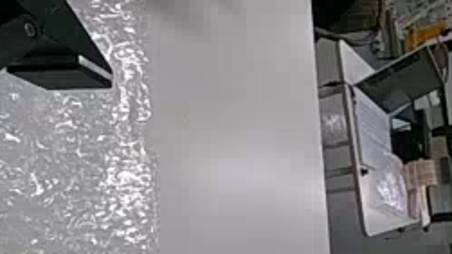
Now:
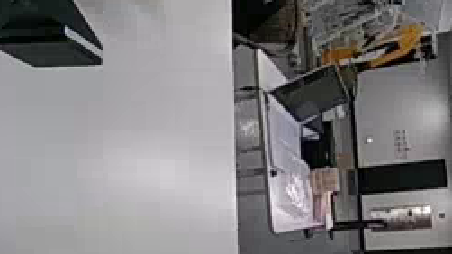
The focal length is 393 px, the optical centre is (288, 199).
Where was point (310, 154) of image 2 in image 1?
[402, 146]
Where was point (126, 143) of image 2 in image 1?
[205, 164]
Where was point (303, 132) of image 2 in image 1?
[393, 124]
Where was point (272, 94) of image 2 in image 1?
[358, 87]
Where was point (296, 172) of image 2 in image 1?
[388, 168]
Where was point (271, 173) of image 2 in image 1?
[361, 172]
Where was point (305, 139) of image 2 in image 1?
[396, 131]
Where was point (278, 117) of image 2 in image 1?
[365, 111]
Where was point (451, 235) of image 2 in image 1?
out of view
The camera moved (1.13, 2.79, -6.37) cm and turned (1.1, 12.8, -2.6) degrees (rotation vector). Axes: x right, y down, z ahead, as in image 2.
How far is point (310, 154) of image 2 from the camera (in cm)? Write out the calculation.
Same point in image 1: (402, 146)
Lens distortion: small
Corrected for the turn = (402, 146) rotated by (-1.1, -12.8, 2.6) degrees = (313, 159)
Disparity in y = 159 - 154 = 5 px, too small to triangulate
Depth ≈ 169.0 cm
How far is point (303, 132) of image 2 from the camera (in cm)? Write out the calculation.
Same point in image 1: (393, 124)
Lens distortion: small
Corrected for the turn = (393, 124) rotated by (-1.1, -12.8, 2.6) degrees = (306, 137)
Disparity in y = 137 - 132 = 5 px, too small to triangulate
Depth ≈ 162.0 cm
